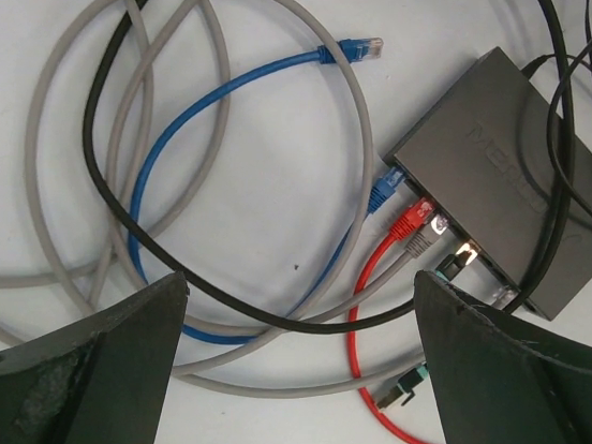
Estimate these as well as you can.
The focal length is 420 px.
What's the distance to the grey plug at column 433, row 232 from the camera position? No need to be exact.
~28 centimetres
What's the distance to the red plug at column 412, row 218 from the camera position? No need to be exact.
~28 centimetres
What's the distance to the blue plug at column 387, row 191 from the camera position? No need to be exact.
~27 centimetres
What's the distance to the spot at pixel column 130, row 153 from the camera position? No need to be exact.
~27 centimetres
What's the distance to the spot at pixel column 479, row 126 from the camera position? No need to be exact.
~27 centimetres
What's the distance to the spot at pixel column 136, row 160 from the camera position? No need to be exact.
~26 centimetres
